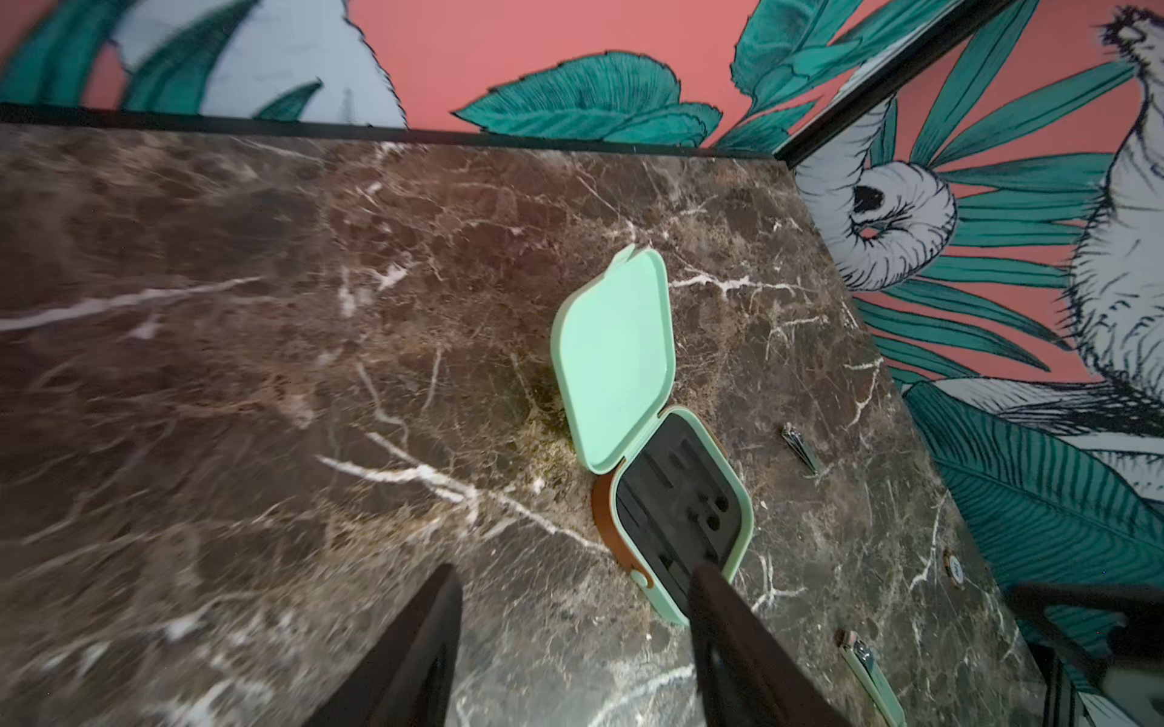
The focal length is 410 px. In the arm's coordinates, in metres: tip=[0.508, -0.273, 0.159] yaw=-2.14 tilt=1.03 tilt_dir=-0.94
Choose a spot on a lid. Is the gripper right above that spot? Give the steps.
Lid: at (612, 344)
Spot straight below the gripper: (431, 574)
Error right in the image ≈ 0.069 m
Error up in the image ≈ 0.109 m
Image right, in the arm's axes = (cos(yaw), sin(yaw)) = (cos(-2.14), sin(-2.14)) = (-0.539, -0.842)
Image up, in the arm's axes = (-sin(yaw), cos(yaw)) = (0.842, -0.539)
Move = error right × image right + error up × image up = 0.069 × (-0.539, -0.842) + 0.109 × (0.842, -0.539) = (0.055, -0.117) m
Target = tip + move = (0.508, -0.273) + (0.055, -0.117) = (0.563, -0.390) m
Length of the move = √(0.055² + (-0.117)²) = 0.129 m
Lined up (within 0.02 m)? 0.129 ≥ 0.02, so no
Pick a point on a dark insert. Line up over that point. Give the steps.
Dark insert: at (676, 506)
Spot straight below the gripper: (431, 574)
Error right in the image ≈ 0.155 m
Error up in the image ≈ 0.038 m
Image right, in the arm's axes = (cos(yaw), sin(yaw)) = (cos(-2.14), sin(-2.14)) = (-0.539, -0.842)
Image up, in the arm's axes = (-sin(yaw), cos(yaw)) = (0.842, -0.539)
Move = error right × image right + error up × image up = 0.155 × (-0.539, -0.842) + 0.038 × (0.842, -0.539) = (-0.052, -0.151) m
Target = tip + move = (0.508, -0.273) + (-0.052, -0.151) = (0.456, -0.424) m
Length of the move = √((-0.052)² + (-0.151)²) = 0.160 m
Lined up to begin with (within 0.02 m)? 0.160 ≥ 0.02, so no
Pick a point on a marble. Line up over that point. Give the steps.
Marble: at (285, 428)
Spot straight below the gripper: (431, 574)
Error right in the image ≈ -0.075 m
Error up in the image ≈ 0.056 m
Image right, in the arm's axes = (cos(yaw), sin(yaw)) = (cos(-2.14), sin(-2.14)) = (-0.539, -0.842)
Image up, in the arm's axes = (-sin(yaw), cos(yaw)) = (0.842, -0.539)
Move = error right × image right + error up × image up = -0.075 × (-0.539, -0.842) + 0.056 × (0.842, -0.539) = (0.088, 0.033) m
Target = tip + move = (0.508, -0.273) + (0.088, 0.033) = (0.596, -0.240) m
Length of the move = √(0.088² + 0.033²) = 0.094 m
Lined up to begin with (within 0.02 m)? 0.094 ≥ 0.02, so no
